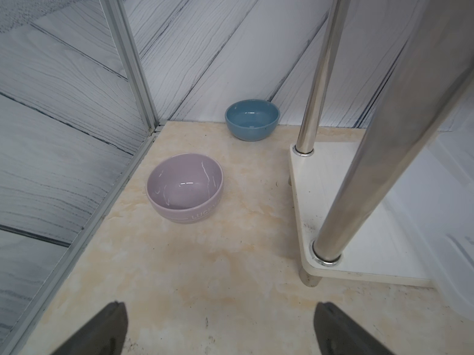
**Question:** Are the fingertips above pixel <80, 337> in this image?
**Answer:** Yes.

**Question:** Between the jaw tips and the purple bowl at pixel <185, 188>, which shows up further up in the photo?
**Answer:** The purple bowl at pixel <185, 188>.

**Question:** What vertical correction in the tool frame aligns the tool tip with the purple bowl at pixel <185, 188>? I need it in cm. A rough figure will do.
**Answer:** 6 centimeters down.

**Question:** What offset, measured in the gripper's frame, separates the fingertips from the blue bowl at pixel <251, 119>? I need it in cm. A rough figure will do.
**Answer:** 9 centimeters right / 2 centimeters up / 43 centimeters forward.

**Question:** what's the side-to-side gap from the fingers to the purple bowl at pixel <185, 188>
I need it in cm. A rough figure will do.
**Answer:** 5 centimeters left.

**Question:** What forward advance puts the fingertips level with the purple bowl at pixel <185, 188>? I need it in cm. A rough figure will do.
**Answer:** ~24 centimeters.

